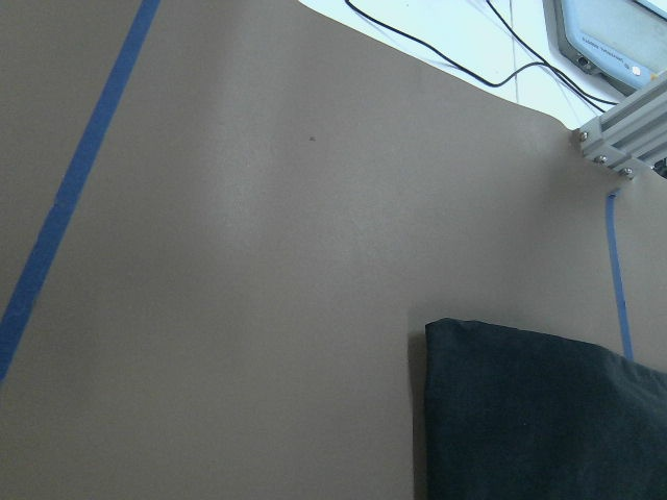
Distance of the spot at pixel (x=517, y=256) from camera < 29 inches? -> Yes.
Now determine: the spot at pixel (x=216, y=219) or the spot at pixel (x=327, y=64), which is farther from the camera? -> spot at pixel (x=327, y=64)
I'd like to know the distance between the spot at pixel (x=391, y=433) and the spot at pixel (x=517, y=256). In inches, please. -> 6.7
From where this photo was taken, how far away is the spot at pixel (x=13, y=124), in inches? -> 9.7
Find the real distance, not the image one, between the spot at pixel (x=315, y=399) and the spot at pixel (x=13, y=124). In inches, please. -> 8.3
